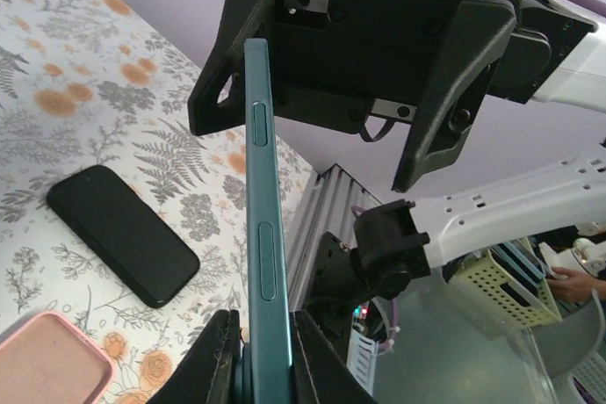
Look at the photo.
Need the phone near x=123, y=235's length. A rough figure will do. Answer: approx. 15 centimeters
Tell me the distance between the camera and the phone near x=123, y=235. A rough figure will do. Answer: approx. 36 centimeters
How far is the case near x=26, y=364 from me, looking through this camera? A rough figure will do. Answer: approx. 26 centimeters
